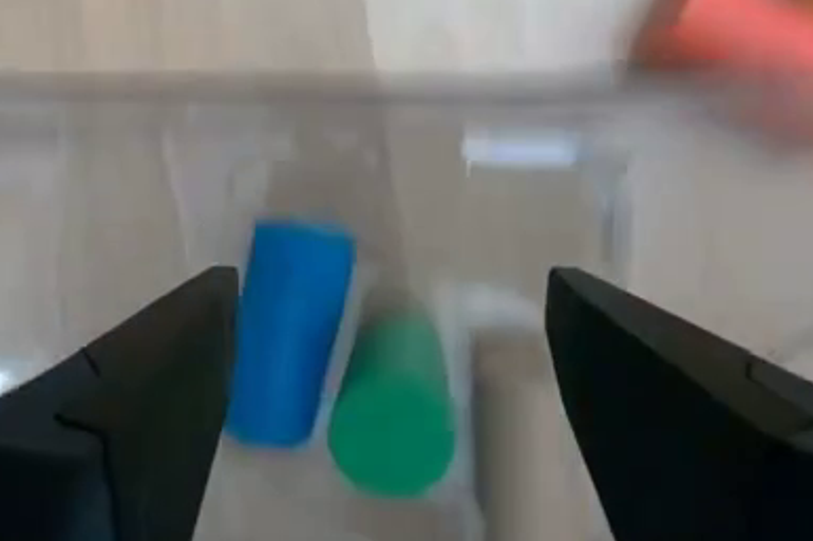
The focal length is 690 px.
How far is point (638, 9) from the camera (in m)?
0.208
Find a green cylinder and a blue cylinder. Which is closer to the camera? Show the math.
Green cylinder: at (391, 404), depth ≈ 17.3 cm
Blue cylinder: at (286, 330), depth ≈ 19.6 cm
Comparison: 17.3 < 19.6
Closer: green cylinder
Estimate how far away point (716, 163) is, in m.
0.208
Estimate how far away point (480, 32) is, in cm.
21.4
